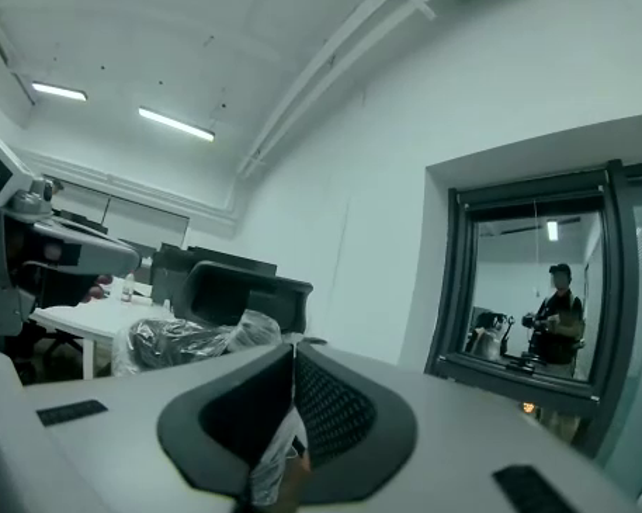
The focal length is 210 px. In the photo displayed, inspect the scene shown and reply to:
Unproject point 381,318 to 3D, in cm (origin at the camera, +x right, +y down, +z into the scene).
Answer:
(27.8, 28.4, 95.2)

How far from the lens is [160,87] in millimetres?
2193

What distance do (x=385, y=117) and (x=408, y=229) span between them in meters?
0.845

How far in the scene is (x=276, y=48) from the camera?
1651 mm

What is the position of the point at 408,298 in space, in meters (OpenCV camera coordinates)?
(0.365, 0.178, 0.863)

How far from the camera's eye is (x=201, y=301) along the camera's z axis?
0.438m

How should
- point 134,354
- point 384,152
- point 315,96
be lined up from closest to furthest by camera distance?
point 134,354, point 384,152, point 315,96

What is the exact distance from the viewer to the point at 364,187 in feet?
4.180

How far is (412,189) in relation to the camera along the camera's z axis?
95.6cm

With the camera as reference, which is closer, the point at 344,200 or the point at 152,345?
the point at 152,345

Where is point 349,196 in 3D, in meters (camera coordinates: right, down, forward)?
(0.193, -0.405, 1.391)

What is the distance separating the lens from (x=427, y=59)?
0.952m

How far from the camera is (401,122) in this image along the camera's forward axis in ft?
3.587

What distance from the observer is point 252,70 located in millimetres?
2018

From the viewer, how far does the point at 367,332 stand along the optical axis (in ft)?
3.283

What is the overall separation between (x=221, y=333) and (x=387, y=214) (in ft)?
3.094

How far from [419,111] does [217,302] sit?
51.91 inches

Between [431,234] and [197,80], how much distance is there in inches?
138.29

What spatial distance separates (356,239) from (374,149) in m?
0.605

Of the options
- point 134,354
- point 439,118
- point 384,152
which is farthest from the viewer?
point 384,152

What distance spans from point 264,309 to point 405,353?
699mm

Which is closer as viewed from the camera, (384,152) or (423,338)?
(423,338)

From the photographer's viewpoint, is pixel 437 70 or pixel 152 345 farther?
pixel 437 70
